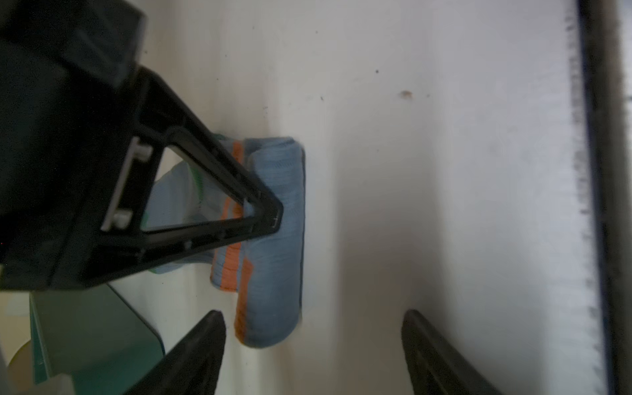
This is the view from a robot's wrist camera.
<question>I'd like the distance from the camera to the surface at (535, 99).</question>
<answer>around 0.073 m</answer>
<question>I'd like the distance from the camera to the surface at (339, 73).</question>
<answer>around 0.114 m</answer>
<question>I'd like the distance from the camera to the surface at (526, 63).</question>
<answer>around 0.074 m</answer>
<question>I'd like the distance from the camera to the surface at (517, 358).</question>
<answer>around 0.078 m</answer>
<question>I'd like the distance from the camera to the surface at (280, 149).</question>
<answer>around 0.115 m</answer>
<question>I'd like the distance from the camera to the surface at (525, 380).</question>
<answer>around 0.077 m</answer>
